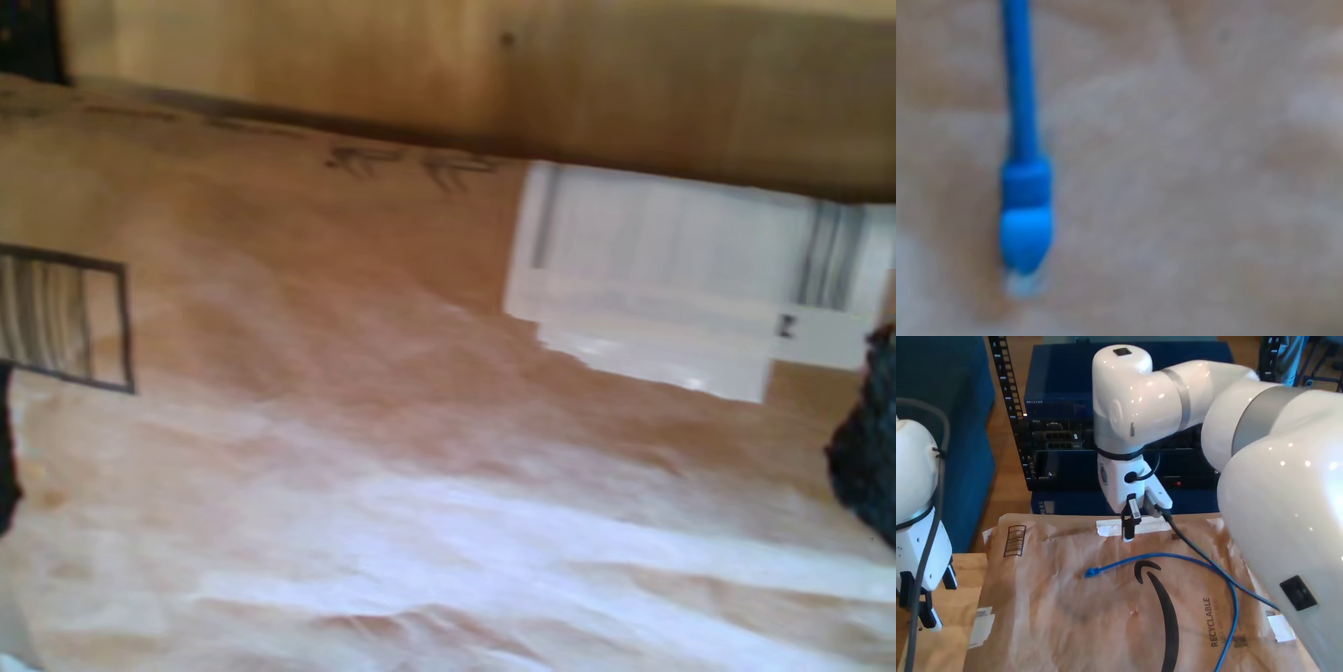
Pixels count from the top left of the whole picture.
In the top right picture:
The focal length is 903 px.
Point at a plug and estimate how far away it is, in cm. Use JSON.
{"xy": [1027, 226], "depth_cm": 24.0}
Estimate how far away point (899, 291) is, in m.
0.241
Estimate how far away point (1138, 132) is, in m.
0.238
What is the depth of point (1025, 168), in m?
0.237
